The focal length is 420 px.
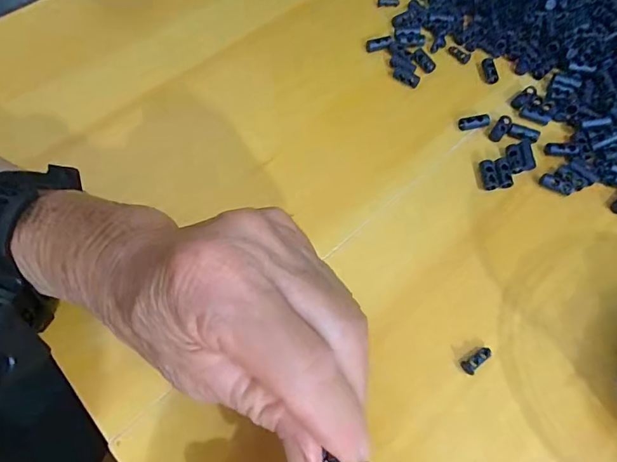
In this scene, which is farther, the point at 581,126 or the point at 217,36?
the point at 217,36

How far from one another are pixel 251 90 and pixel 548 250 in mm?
211

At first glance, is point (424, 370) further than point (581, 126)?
No

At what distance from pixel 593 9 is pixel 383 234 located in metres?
0.234

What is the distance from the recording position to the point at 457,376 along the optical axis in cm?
21.0

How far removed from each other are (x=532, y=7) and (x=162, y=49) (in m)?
0.269

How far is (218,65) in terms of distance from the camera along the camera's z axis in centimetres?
29.4

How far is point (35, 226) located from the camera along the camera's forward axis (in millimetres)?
183

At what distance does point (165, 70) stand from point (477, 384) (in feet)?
0.899

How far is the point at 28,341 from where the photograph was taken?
8.59 inches

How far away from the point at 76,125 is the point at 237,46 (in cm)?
12.1

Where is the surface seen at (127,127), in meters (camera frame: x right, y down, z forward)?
(-0.118, -0.067, 0.275)

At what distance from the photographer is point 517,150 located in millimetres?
263

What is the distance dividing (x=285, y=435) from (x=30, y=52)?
0.312 m

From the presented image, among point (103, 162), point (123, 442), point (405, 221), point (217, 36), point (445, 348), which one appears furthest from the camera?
point (217, 36)

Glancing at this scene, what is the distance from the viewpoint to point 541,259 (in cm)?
24.0

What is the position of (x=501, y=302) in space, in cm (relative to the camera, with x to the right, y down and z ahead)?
(10.4, 3.8, 22.7)

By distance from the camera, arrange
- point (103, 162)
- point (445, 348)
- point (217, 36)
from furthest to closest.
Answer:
point (217, 36)
point (103, 162)
point (445, 348)

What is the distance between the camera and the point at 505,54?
301 millimetres

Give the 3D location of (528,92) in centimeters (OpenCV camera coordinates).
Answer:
(14.8, -9.3, 28.5)

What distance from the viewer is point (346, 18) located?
1.075 feet

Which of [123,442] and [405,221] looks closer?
[123,442]

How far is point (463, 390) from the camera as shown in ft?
0.680
